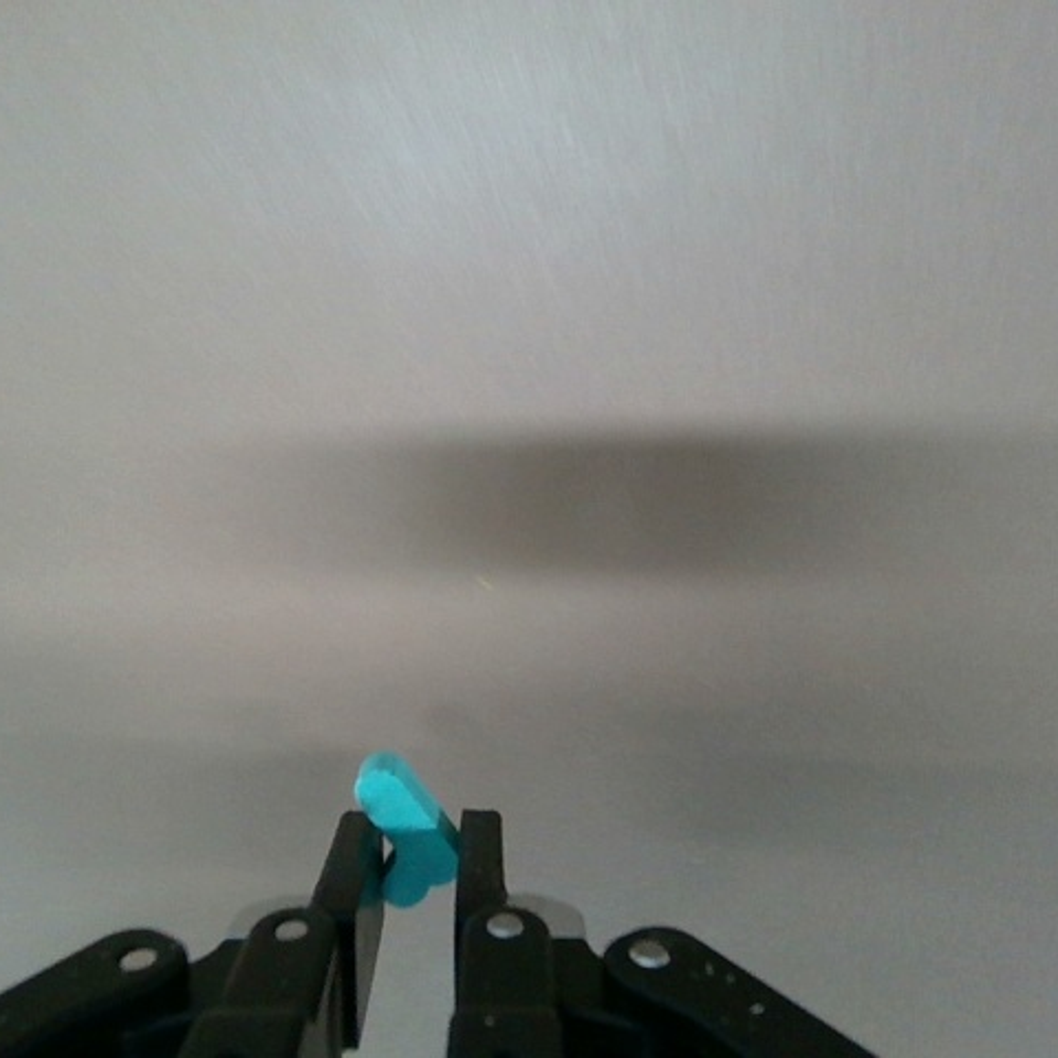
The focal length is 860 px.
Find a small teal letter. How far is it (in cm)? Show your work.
Location: (400, 790)
Edge pixels: (388, 753), (428, 891)
Apparent span = √((428 − 388)² + (891 − 753)²) = 144 px
True span ≈ 2.5 cm
Distance from the camera = focal length × true span ÷ apparent span = 860 × 2.5 ÷ 144 = 14.9 cm
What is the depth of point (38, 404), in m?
0.189
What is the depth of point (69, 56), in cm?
16.8
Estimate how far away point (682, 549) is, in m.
0.181
